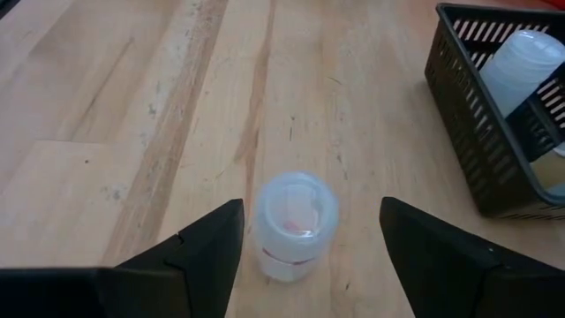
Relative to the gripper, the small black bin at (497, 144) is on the right.
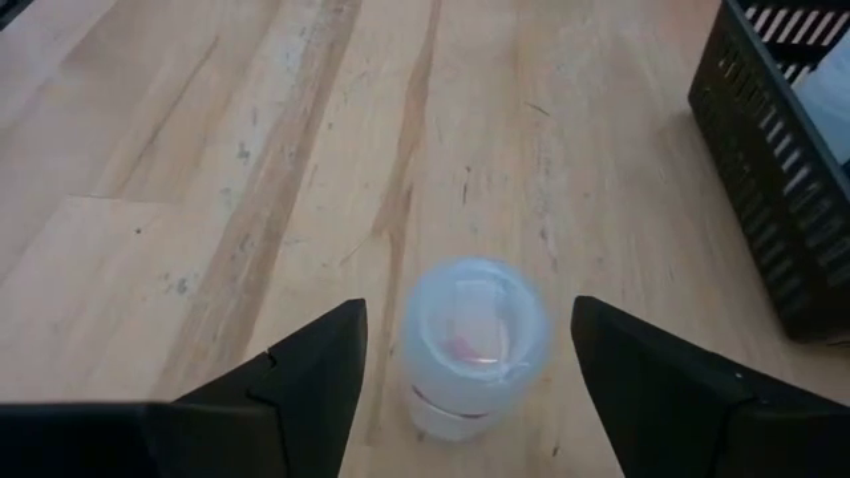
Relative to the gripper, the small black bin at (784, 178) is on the right.
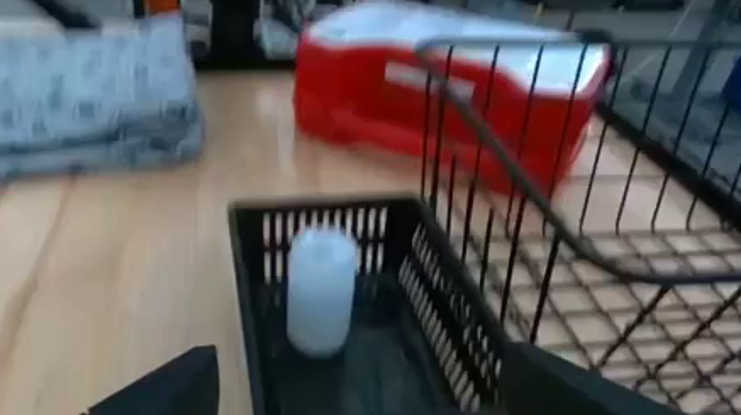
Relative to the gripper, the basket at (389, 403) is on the right.
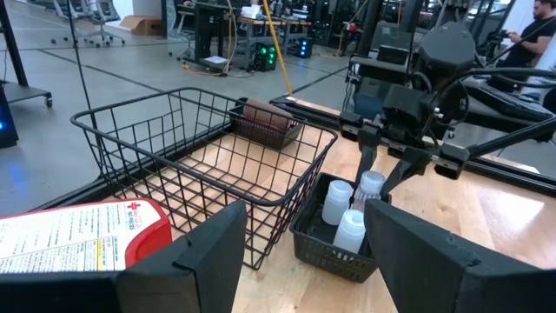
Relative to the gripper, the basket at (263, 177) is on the left.
